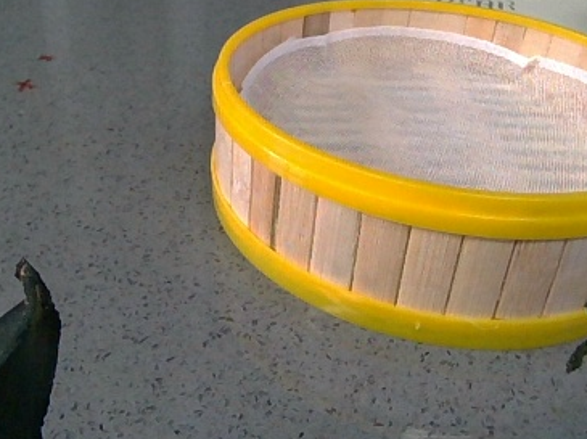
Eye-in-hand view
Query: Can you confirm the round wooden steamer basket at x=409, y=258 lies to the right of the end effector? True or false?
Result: true
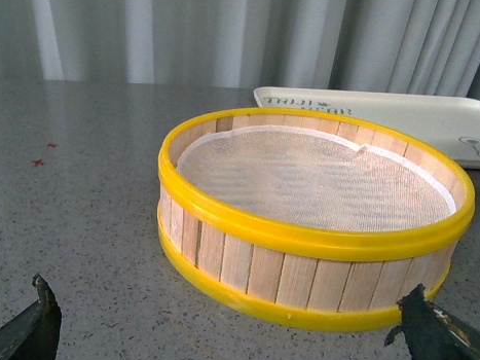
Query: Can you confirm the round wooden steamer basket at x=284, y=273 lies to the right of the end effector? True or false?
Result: true
